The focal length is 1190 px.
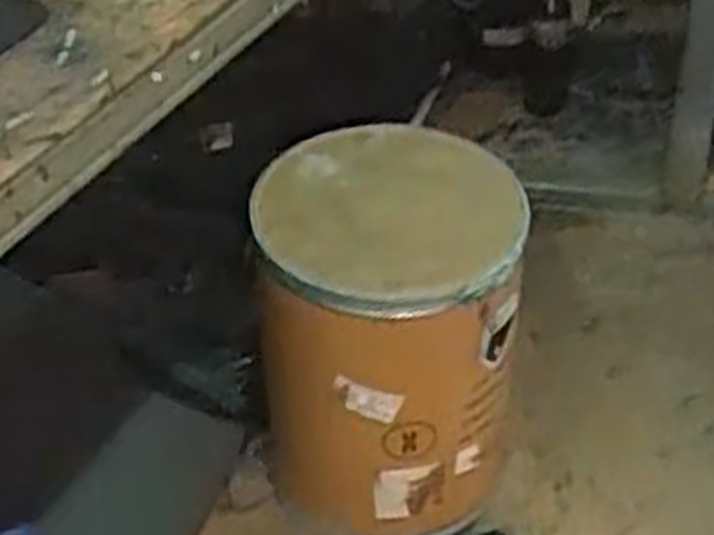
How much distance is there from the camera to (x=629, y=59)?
275.9cm

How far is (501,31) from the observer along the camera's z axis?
2504 mm

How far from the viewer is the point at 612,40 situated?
270.5 centimetres

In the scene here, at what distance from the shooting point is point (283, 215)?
1500 millimetres

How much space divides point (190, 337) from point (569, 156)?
3.169ft

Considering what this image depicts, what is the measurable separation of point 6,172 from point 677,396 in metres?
1.291

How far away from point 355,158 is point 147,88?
416 mm

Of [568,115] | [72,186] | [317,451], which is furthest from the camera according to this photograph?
[568,115]

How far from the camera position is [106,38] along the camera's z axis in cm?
118.8

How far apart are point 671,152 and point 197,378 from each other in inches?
39.92

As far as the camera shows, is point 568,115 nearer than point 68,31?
No

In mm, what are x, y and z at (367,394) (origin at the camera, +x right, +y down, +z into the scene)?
(12, 158, 1514)

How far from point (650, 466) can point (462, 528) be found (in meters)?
0.389

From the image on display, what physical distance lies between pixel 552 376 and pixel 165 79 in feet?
3.288

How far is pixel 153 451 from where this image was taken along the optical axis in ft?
5.778

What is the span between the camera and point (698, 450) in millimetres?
1918

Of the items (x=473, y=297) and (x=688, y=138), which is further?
(x=688, y=138)

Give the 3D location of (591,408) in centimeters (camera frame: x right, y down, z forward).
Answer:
(37.3, 22.3, 195.9)

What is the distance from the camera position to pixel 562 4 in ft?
7.915

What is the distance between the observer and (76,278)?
188.7 cm

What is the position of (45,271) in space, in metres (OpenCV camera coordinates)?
(-0.486, 0.006, 1.839)

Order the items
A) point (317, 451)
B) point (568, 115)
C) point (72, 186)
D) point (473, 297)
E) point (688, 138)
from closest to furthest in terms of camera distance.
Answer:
point (72, 186)
point (473, 297)
point (317, 451)
point (688, 138)
point (568, 115)

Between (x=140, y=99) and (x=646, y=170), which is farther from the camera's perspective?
(x=646, y=170)
